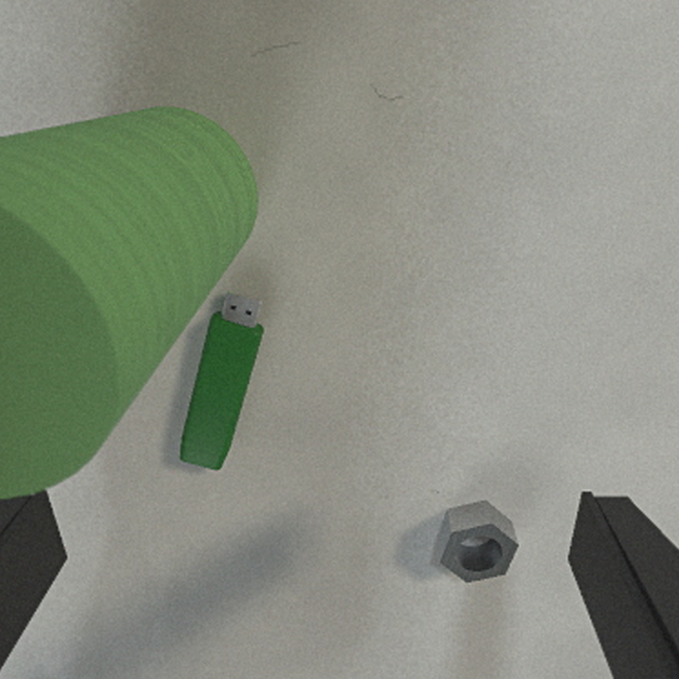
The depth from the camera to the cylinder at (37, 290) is 5.9 cm.
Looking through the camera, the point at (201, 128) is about 12.2 cm away.
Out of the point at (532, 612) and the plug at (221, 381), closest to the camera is the plug at (221, 381).
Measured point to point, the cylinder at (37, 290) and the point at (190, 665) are 18.2 cm apart.
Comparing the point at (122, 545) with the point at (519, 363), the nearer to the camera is the point at (519, 363).
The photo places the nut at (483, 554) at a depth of 17.1 cm.
